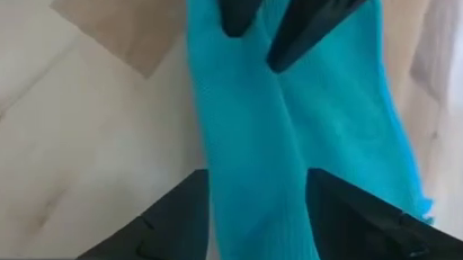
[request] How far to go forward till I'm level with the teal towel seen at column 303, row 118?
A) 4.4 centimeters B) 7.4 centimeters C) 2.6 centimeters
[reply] B)
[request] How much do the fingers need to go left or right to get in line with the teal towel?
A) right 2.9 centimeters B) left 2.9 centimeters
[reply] A)
